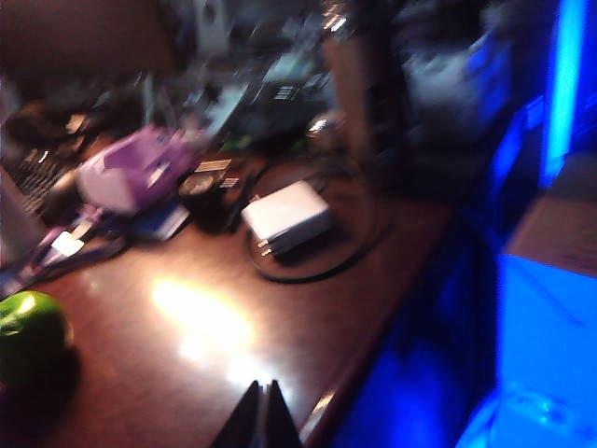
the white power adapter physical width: 8.7cm
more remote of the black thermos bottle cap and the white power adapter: The black thermos bottle cap
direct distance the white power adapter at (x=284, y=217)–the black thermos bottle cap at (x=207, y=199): 13.1cm
